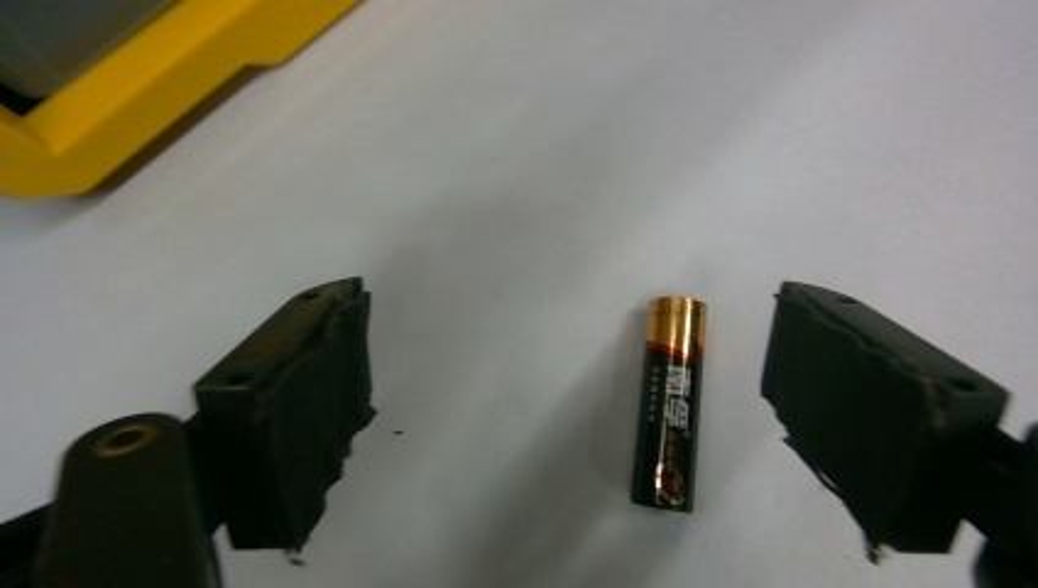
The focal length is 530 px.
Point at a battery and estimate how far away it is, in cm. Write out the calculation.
Location: (676, 334)
Endpoints: (661, 509), (676, 296)
Size in the image = √((676 − 661)² + (509 − 296)²) = 214 px
Real size ≈ 4.9 cm
Distance from the camera = focal length × real size ÷ size in the image = 530 × 4.9 ÷ 214 = 12.1 cm
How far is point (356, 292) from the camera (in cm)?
9.6
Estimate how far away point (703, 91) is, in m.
0.159
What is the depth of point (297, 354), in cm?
7.3
